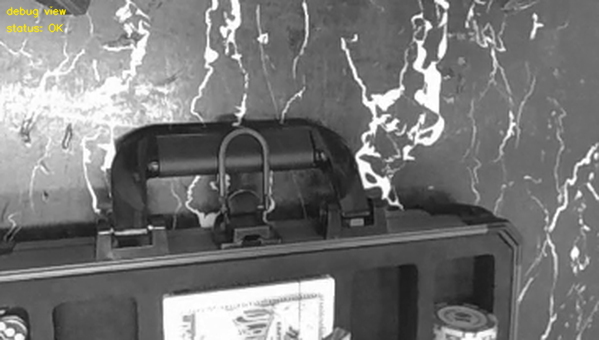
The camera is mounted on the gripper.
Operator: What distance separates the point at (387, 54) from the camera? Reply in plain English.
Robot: 16.9 inches, roughly.
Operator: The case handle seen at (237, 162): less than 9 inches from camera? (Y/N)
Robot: N
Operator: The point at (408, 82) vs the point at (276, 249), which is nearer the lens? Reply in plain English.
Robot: The point at (276, 249) sits closer.
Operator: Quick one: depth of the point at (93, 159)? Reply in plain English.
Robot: Roughly 15.4 inches from the viewpoint.
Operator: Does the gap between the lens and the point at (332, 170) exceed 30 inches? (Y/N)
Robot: N
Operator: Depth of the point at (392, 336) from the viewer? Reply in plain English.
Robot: That's 17.2 inches.
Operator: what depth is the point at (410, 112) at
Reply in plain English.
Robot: 17.5 inches, roughly.
